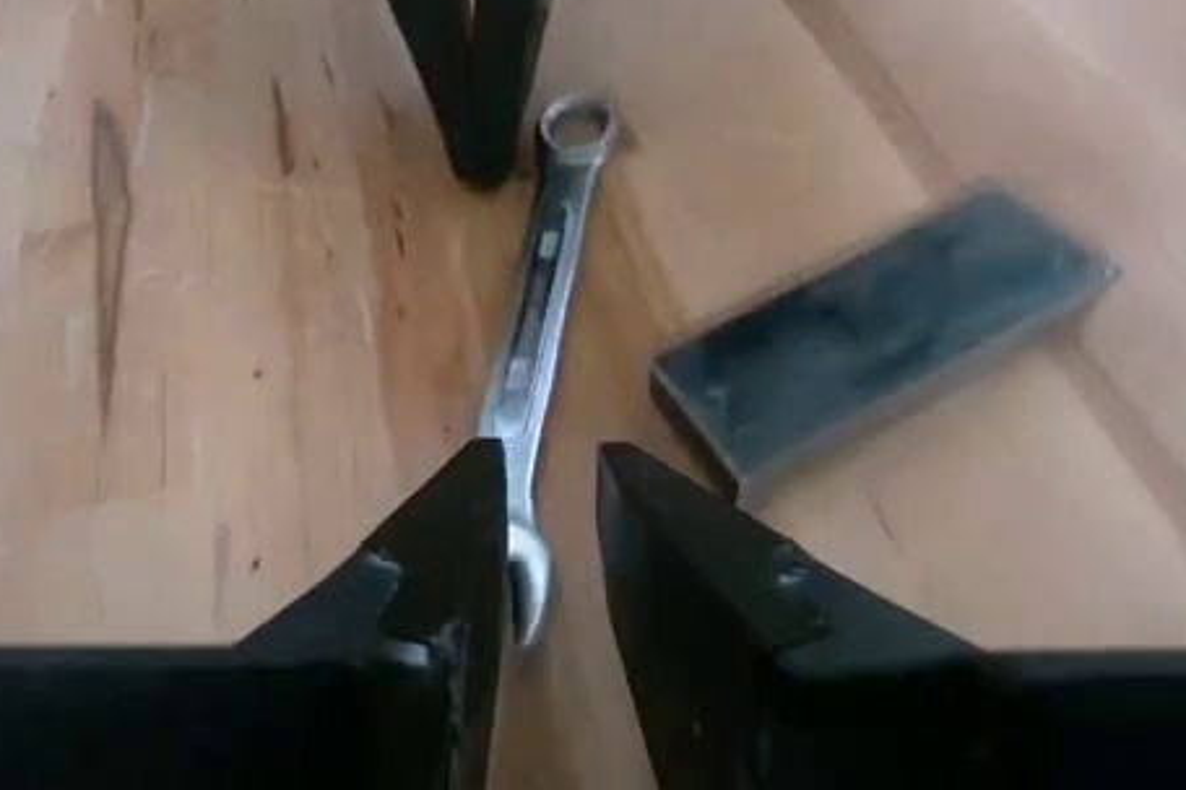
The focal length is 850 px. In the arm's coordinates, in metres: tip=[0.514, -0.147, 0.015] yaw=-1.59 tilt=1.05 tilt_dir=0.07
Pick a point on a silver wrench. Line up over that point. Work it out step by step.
Silver wrench: pixel (542, 323)
Where the gripper would land: (575, 539)
Error right in the picture: about -0.003 m
Error up in the picture: about 0.039 m
Picture right, in the arm's axes = (cos(yaw), sin(yaw)) = (cos(-1.59), sin(-1.59)) = (-0.019, -1.000)
Picture up, in the arm's axes = (-sin(yaw), cos(yaw)) = (1.000, -0.019)
Move = error right * picture right + error up * picture up = -0.003 * (-0.019, -1.000) + 0.039 * (1.000, -0.019) = (0.039, 0.002) m
Target = tip + move = (0.514, -0.147) + (0.039, 0.002) = (0.553, -0.145) m
Length of the move = sqrt(0.039^2 + 0.002^2) = 0.039 m
Lined up already (within 0.02 m)? 0.039 >= 0.02, so no
